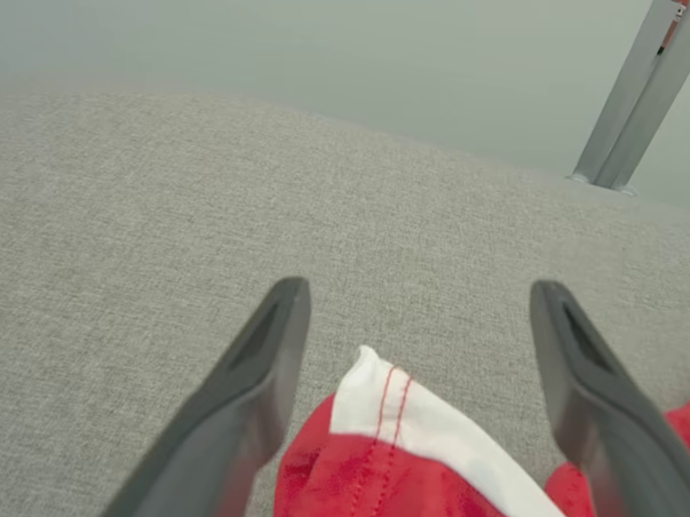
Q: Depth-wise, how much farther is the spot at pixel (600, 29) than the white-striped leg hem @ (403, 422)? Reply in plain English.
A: Approximately 18.1 in.
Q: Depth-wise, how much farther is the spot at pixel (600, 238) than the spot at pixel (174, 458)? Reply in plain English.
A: Approximately 10.2 in.
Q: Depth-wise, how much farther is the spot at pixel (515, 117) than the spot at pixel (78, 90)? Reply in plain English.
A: Approximately 11.5 in.
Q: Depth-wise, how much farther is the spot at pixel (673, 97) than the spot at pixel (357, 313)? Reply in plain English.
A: Approximately 15.0 in.
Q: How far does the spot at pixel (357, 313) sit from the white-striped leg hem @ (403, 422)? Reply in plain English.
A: Around 4.2 in.
